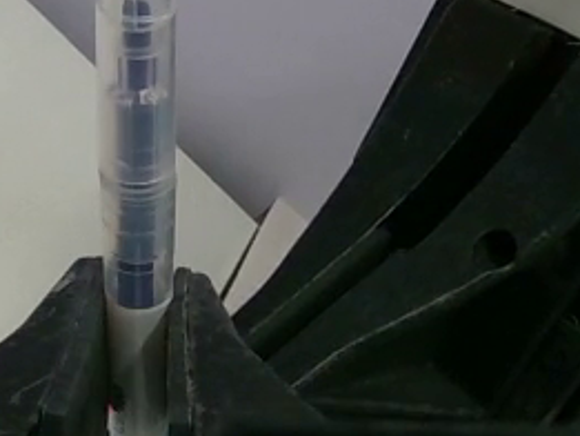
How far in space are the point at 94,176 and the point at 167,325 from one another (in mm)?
553

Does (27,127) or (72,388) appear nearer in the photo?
(72,388)

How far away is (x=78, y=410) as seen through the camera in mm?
96

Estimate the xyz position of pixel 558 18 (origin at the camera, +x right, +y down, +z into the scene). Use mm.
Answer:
(58, -43, 197)

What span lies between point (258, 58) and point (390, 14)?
0.118m

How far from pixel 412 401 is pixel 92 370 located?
0.296 ft

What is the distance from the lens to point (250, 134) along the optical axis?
79.6cm

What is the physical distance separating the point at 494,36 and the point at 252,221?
0.609 metres

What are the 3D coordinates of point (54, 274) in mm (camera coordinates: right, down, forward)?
(-158, 38, 572)

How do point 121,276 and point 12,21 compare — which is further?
point 12,21

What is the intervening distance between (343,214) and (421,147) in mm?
22

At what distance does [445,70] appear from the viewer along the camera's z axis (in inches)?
7.51

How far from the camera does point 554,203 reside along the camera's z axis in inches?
6.80

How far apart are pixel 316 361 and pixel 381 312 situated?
15 millimetres

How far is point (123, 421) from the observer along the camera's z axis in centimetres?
13.8

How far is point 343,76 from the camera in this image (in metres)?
0.751

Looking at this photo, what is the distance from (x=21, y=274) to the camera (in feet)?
1.807

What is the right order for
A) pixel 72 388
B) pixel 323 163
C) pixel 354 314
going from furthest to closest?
pixel 323 163 > pixel 354 314 > pixel 72 388

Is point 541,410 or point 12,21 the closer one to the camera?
point 541,410

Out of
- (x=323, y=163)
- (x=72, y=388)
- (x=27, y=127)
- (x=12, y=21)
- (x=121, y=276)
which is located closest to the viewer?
(x=72, y=388)

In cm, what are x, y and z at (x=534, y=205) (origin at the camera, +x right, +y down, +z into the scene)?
(4.6, -0.2, 17.4)

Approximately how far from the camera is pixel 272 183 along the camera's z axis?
81.5 centimetres

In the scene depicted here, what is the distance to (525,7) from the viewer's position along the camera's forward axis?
0.658 ft
